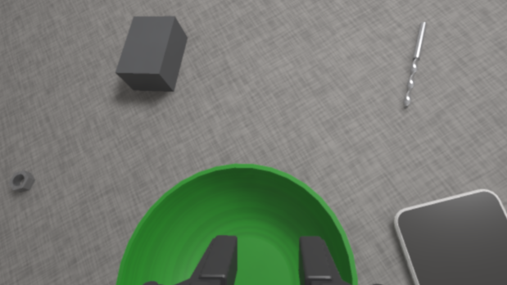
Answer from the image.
Q1. fingertips to the drill bit, forward component along the gripper's axis only?
A1. The along-axis distance from the fingertips to the drill bit works out to 165 mm.

Q2. Compute the lateral displacement of the block from the center of the fingertips.
A2. Seen from the wrist camera, the block is offset from the fingertips by 104 mm to the left.

Q3. How much reach is still needed along the approach axis to get level with the bowl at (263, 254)?
A3. Projected onto the approach axis, the distance from the fingertips to the bowl comes to 107 mm.

